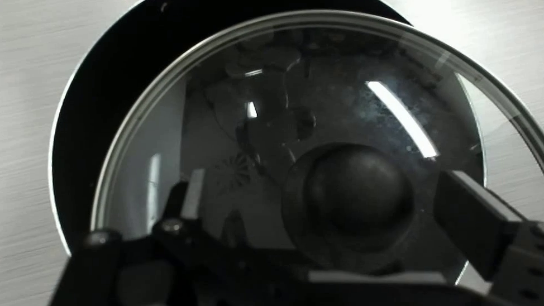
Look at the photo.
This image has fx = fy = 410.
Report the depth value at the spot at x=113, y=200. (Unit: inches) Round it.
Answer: It's about 8 inches away.
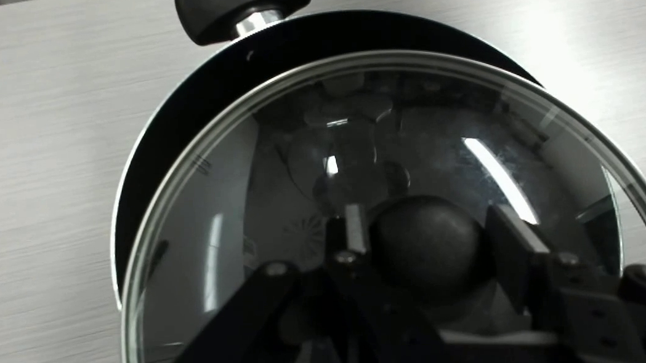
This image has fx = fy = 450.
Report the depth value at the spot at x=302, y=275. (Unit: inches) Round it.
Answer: It's about 5 inches away.
